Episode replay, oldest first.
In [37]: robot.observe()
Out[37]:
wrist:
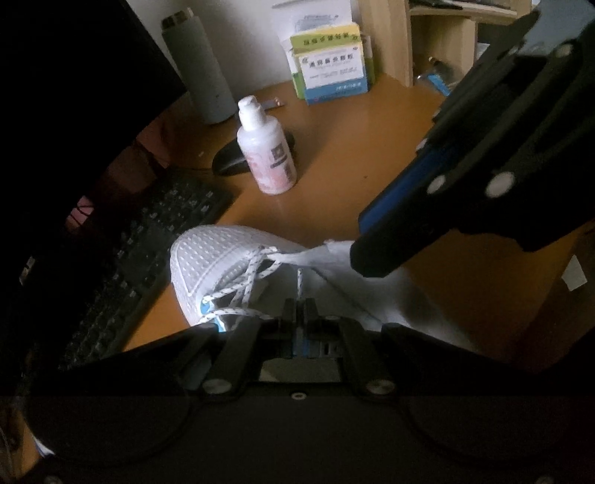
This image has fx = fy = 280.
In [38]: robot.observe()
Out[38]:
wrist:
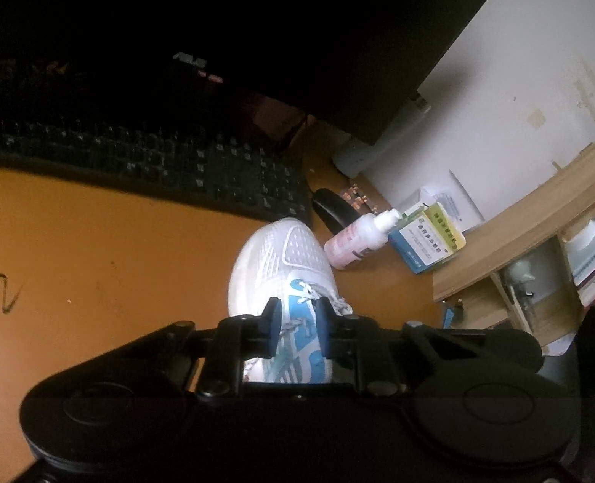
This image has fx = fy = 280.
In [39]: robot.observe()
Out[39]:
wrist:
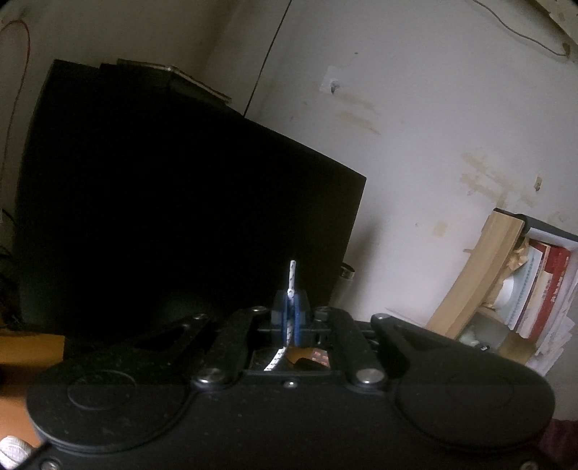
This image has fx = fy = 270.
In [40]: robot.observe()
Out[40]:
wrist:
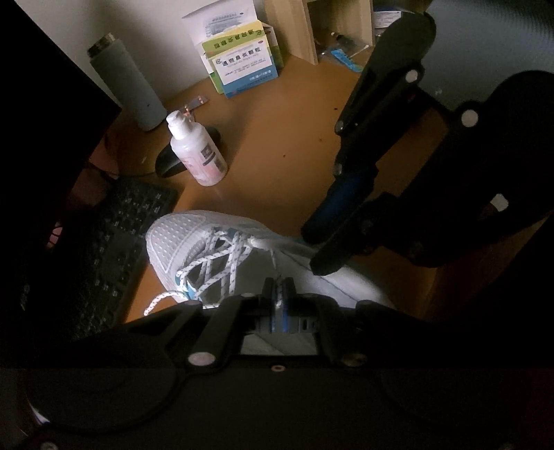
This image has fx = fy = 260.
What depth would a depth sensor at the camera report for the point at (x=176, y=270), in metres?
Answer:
0.200
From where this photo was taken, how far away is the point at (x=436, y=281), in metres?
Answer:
0.204
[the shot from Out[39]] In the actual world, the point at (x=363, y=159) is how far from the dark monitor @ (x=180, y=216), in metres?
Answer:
0.499
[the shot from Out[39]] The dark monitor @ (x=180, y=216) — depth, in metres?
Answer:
0.305
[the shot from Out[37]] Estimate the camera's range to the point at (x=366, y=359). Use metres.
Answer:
0.071
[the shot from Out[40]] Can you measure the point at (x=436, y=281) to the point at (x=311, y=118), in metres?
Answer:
0.260
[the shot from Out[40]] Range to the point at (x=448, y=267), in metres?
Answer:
0.206
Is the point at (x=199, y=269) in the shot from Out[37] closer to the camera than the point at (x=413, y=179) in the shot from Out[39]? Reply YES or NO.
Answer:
YES
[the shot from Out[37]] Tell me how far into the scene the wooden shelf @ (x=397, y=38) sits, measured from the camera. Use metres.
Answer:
0.324
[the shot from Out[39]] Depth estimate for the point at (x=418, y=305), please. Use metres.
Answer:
0.687
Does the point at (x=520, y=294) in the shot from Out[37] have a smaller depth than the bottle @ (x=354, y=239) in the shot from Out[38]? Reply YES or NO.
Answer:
YES
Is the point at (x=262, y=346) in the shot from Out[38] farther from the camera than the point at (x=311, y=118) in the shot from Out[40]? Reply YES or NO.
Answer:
NO
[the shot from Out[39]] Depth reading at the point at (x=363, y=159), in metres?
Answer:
0.652
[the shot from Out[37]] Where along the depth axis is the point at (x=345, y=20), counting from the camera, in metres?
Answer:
0.355
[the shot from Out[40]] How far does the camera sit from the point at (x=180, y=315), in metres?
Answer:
0.088
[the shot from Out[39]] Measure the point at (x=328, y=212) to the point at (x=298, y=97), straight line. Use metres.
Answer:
0.380
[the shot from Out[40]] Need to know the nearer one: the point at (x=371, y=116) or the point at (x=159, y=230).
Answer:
point at (x=371, y=116)
